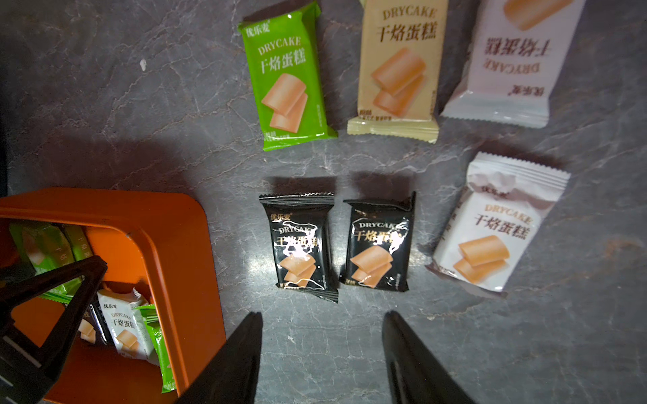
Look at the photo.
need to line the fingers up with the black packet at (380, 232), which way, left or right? right
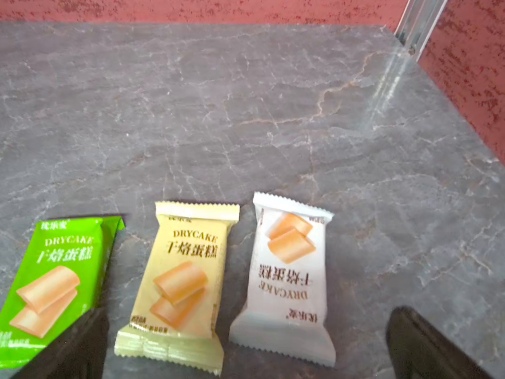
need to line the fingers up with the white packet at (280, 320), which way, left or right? right
